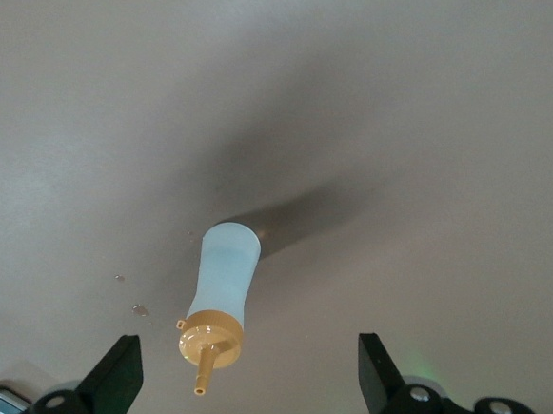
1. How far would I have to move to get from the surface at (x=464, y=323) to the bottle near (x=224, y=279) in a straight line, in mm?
350mm
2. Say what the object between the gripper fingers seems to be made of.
Plastic, by the look of it
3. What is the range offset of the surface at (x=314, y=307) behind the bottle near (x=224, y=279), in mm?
134mm
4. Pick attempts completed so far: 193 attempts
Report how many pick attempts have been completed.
193 attempts
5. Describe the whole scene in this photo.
A pale blue bottle-like object with an orange-tan cap and nozzle lies on a plain grey surface, casting a soft shadow behind it. A few small droplets or spots are on the surface to its left, and two dark gripper fingers show at the bottom of the view.
